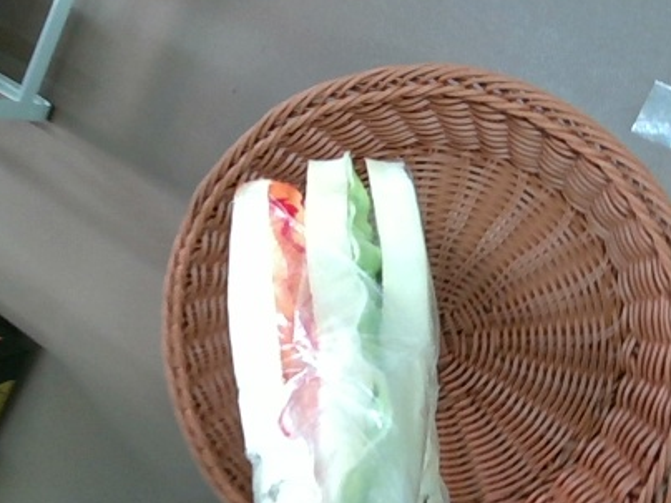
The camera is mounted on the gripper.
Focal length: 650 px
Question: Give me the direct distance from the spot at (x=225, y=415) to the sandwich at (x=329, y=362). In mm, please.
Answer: 283 millimeters

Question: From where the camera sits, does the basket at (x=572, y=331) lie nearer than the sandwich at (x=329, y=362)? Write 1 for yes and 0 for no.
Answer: 0

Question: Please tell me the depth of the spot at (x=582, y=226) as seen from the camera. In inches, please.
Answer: 13.7 inches

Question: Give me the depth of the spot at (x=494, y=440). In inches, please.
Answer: 14.6 inches

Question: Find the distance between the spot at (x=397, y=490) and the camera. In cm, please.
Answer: 11.6 centimeters

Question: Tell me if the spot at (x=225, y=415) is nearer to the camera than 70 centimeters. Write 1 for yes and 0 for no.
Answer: 1

